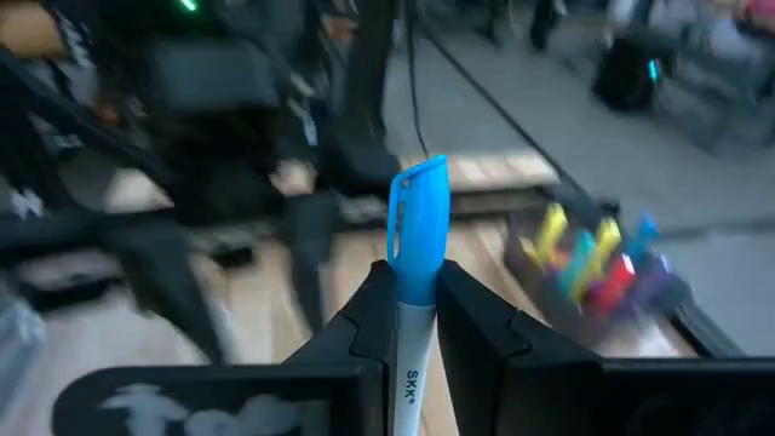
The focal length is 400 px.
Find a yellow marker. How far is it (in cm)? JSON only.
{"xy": [555, 222], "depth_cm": 46.3}
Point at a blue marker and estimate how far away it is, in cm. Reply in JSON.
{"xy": [420, 183], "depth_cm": 9.6}
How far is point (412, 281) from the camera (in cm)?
9.9
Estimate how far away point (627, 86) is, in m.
3.005
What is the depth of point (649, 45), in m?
2.853
